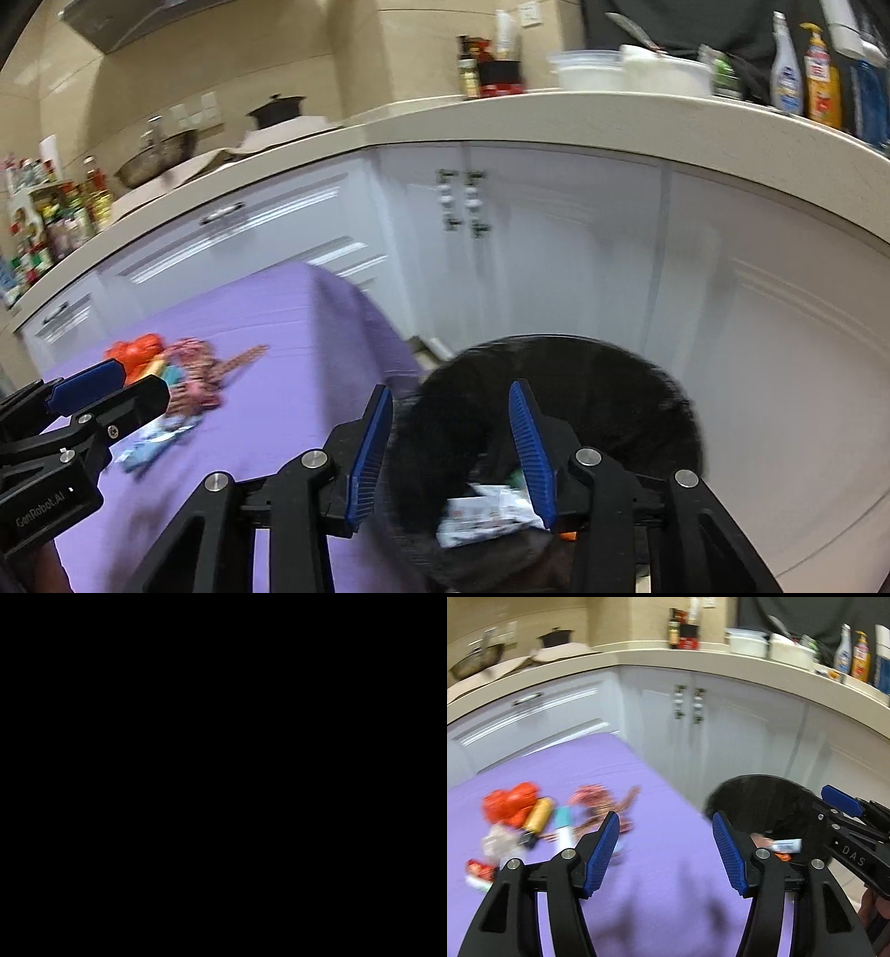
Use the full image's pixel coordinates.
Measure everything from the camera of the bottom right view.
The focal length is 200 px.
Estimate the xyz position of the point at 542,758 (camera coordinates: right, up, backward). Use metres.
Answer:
(-0.259, 0.036, -0.344)

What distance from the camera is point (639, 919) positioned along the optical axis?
0.14 m

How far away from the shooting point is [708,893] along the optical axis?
162mm

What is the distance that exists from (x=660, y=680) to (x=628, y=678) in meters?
0.19

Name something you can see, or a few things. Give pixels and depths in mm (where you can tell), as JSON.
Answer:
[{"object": "yellow tube", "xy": [539, 817], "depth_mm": 204}, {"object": "red bag", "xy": [510, 802], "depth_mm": 197}, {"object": "checked ribbon", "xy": [599, 800], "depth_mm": 217}, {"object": "purple table", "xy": [652, 912], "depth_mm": 147}, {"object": "teal tube", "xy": [563, 825], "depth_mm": 203}, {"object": "clear wrapper", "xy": [495, 841]}]

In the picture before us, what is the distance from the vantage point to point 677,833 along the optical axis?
0.724ft

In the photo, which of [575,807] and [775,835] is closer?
[575,807]

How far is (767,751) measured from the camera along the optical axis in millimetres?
500

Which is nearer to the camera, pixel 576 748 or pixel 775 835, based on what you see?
pixel 576 748

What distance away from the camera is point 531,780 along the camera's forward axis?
0.947ft

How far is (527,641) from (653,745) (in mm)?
1017

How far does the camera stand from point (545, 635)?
638mm

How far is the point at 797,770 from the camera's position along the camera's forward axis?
0.45 m

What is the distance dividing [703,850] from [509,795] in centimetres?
25.3

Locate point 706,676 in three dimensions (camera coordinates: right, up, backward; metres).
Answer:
(0.112, 0.290, -0.513)

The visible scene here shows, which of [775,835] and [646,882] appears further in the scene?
[775,835]

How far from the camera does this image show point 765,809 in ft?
1.43

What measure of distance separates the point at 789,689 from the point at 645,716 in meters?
0.58
